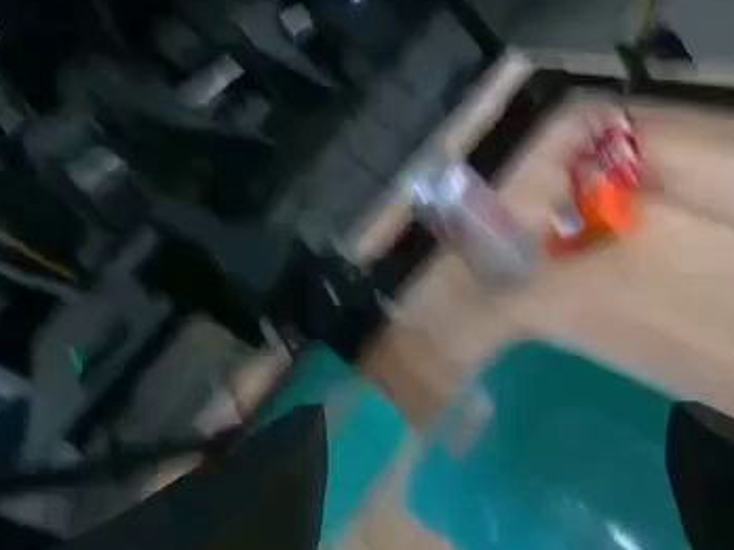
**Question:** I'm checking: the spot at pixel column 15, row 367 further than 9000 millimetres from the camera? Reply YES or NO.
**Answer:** NO

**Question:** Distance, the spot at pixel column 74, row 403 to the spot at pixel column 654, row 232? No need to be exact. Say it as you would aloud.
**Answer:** Nine hundred seventy-three millimetres

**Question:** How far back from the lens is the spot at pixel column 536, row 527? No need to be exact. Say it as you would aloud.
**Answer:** Four hundred forty-four millimetres

